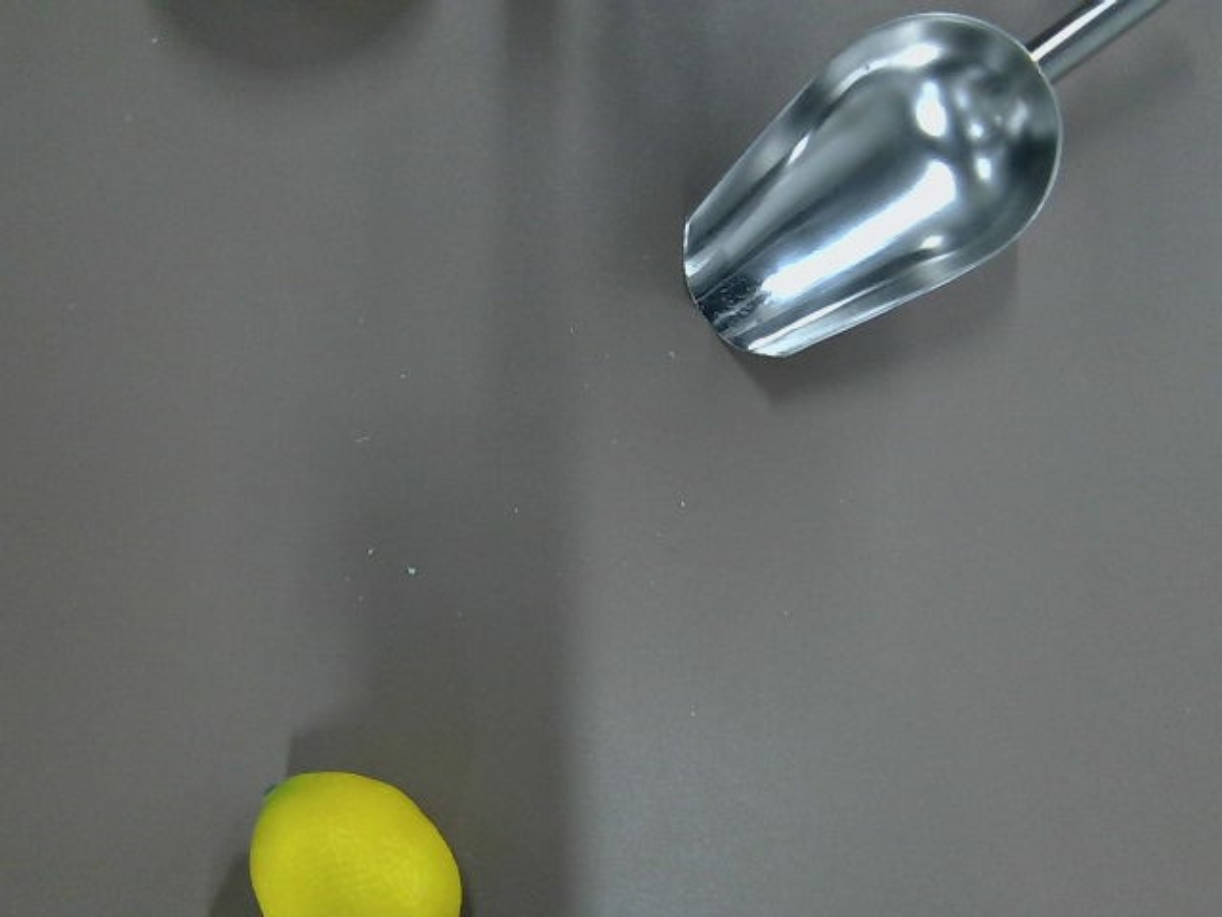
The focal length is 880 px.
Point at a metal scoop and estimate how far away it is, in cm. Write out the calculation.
Pixel: (881, 182)
Edges: (834, 58), (1011, 243)
Apparent span = sqrt((1011 - 834)^2 + (243 - 58)^2) = 256 px
Actual span ≈ 9.8 cm
Distance = focal length * actual span / apparent span = 880 * 9.8 / 256 = 33.7 cm
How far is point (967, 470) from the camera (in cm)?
36.3
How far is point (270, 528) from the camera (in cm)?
37.9
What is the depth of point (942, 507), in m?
0.36
